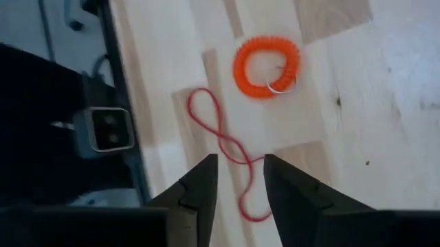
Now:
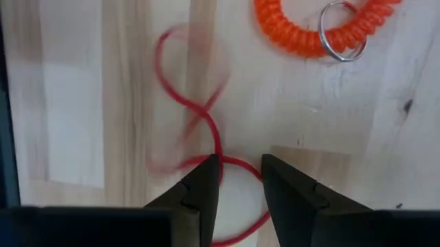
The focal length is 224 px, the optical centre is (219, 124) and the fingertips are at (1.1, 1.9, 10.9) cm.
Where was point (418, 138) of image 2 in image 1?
[355, 117]
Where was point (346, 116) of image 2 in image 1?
[304, 119]
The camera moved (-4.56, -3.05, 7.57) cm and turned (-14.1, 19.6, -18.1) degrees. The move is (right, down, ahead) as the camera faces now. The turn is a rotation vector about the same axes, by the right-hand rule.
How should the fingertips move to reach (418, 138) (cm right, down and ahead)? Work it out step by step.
In image 1: (355, 117)
Lens distortion: small
With the camera's turn undone = (355, 117) rotated by (14.1, -19.6, 18.1) degrees = (272, 93)
Shift in x = 272 - 418 = -146 px
Pixels from centre = 272 - 219 = 53 px
Depth = (focal length * move right - pixels from centre * move ahead) / shift = (224 * (-4.56) - 53 * 7.57) / (-146) = (-1021.44 - 401.21) / (-146) = -1422.65 / (-146) = 9.7 cm
Right of the camera = (x - centre x) * depth / focal length = (418 - 219) * 9.7 / 224 = 8.6 cm
Down from the camera = (y - centre y) * depth / focal length = (138 - 124) * 9.7 / 224 = 0.6 cm
From the fingertips = (right, down, depth) - fingertips = (8.6, 0.6, 9.7) - (1.1, 1.9, 10.9) = (7.5, -1.3, -1.2) cm
Between the fingers? no
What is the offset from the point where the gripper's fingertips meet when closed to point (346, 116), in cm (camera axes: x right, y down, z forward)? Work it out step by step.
In image 1: (304, 119)
Lens distortion: small
With the camera's turn undone = (304, 119) rotated by (14.1, -19.6, 18.1) degrees = (231, 79)
Shift in x = 231 - 346 = -115 px
Pixels from centre = 231 - 219 = 12 px
Depth = (focal length * move right - pixels from centre * move ahead) / shift = (224 * (-4.56) - 12 * 7.57) / (-115) = (-1021.44 - 90.84) / (-115) = -1112.28 / (-115) = 9.7 cm
Right of the camera = (x - centre x) * depth / focal length = (346 - 219) * 9.7 / 224 = 5.5 cm
Down from the camera = (y - centre y) * depth / focal length = (116 - 124) * 9.7 / 224 = -0.3 cm
From the fingertips = (right, down, depth) - fingertips = (5.5, -0.3, 9.7) - (1.1, 1.9, 10.9) = (4.4, -2.2, -1.2) cm
Between the fingers? no
